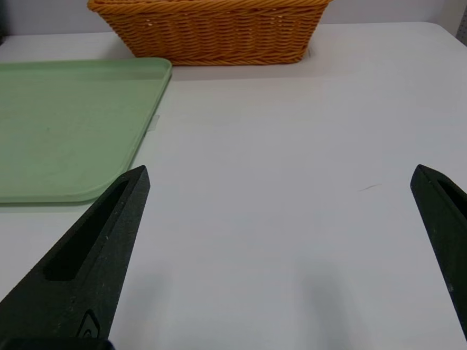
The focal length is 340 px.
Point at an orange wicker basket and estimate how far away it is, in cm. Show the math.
Position in the image: (191, 31)
Edge pixels: (115, 32), (313, 32)
Apparent size = 313 − 115 = 198 px
Physical size ≈ 24.4 cm
Depth = focal length × physical size ÷ apparent size = 340 × 24.4 ÷ 198 = 41.9 cm
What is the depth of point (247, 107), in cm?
37.0
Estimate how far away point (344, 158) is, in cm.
29.7
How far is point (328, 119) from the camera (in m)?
0.346
